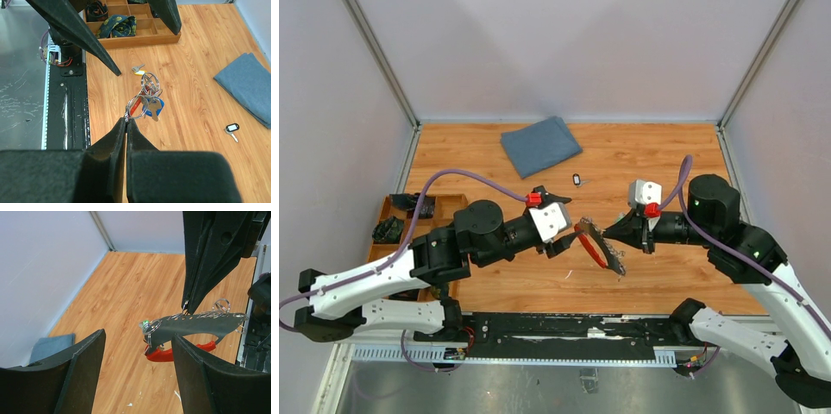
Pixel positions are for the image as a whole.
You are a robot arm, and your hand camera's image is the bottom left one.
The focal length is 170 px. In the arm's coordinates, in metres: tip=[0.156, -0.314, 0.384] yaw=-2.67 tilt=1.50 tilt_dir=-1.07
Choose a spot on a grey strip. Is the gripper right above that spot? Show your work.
Grey strip: at (199, 324)
Where the gripper would land: (155, 358)
Offset right in the image ≈ 0.056 m
Offset up in the image ≈ 0.029 m
Image right, in the arm's axes = (cos(yaw), sin(yaw)) = (cos(-2.67), sin(-2.67)) = (-0.891, -0.454)
Image up, in the arm's axes = (-sin(yaw), cos(yaw)) = (0.454, -0.891)
Move = offset right * image right + offset up * image up = 0.056 * (-0.891, -0.454) + 0.029 * (0.454, -0.891) = (-0.037, -0.051) m
Goal = tip + move = (0.156, -0.314) + (-0.037, -0.051) = (0.119, -0.365) m
Length of the move = sqrt((-0.037)^2 + (-0.051)^2) = 0.063 m
Lined up (within 0.02 m)? 0.063 >= 0.02, so no
